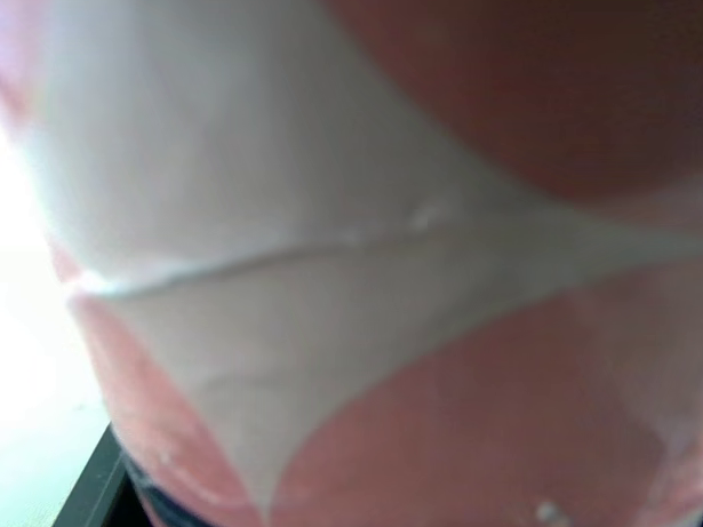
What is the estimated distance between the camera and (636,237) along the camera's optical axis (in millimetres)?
95

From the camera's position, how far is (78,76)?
104 millimetres

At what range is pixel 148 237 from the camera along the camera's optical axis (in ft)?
0.352

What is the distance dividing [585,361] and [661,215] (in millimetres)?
42

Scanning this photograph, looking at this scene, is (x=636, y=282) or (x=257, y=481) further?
(x=636, y=282)

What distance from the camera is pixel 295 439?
0.067 meters

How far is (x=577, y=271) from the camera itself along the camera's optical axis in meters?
0.088

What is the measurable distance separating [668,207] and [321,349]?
7.9cm

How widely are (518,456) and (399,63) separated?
75mm

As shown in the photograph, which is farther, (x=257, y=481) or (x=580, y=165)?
(x=580, y=165)

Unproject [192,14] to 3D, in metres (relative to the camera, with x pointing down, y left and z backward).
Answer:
(-0.053, 0.034, -0.095)

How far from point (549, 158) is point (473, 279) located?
0.031 m

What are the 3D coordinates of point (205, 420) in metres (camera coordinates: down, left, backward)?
(0.024, 0.022, -0.067)

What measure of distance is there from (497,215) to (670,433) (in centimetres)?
4.8

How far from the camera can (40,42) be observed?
0.103 m

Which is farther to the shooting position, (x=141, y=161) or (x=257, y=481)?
(x=141, y=161)

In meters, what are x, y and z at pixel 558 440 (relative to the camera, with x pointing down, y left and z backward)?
(0.026, -0.030, -0.064)

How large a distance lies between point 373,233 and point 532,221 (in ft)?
0.110

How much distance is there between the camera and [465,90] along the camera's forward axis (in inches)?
3.59

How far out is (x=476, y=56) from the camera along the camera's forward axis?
8.9 cm

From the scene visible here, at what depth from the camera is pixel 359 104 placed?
9.3 centimetres
